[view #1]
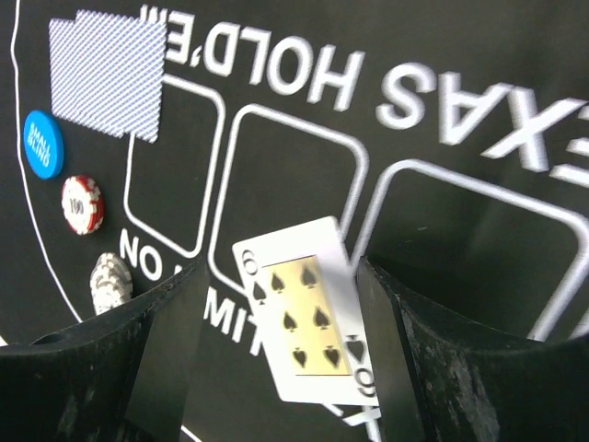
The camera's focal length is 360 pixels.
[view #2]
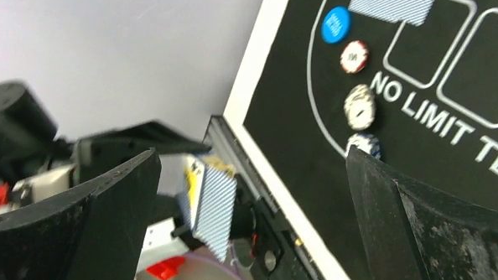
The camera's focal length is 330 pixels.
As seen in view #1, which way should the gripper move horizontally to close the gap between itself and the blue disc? Left.
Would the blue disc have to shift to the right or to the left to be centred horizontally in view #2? Left.
